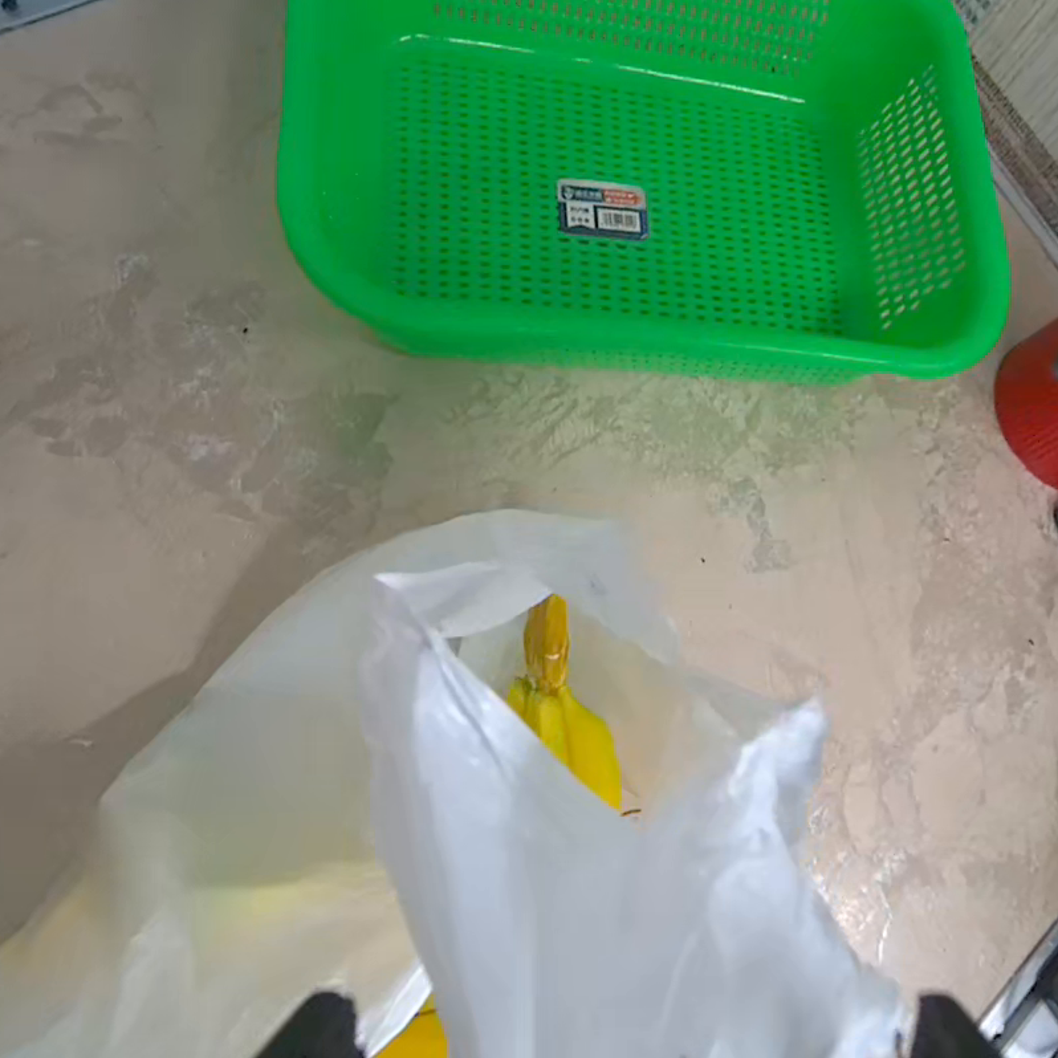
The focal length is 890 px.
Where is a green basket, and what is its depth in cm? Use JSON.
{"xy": [634, 150], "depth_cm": 56.0}
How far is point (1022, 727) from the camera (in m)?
0.532
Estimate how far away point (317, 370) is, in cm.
47.2
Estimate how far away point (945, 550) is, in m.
0.550
